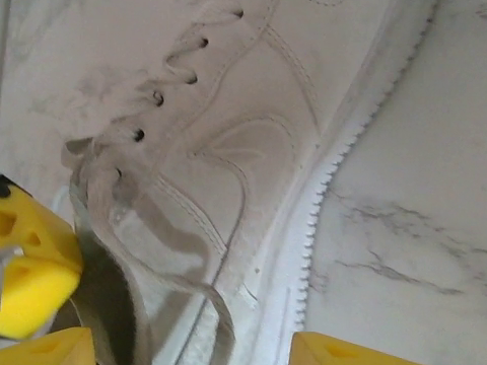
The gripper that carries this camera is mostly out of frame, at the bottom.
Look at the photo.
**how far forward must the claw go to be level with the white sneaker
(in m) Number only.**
0.045

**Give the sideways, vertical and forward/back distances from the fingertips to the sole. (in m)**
right 0.077 / up 0.068 / forward 0.089

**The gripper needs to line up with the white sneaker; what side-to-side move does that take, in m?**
right 0.002

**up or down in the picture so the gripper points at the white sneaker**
up

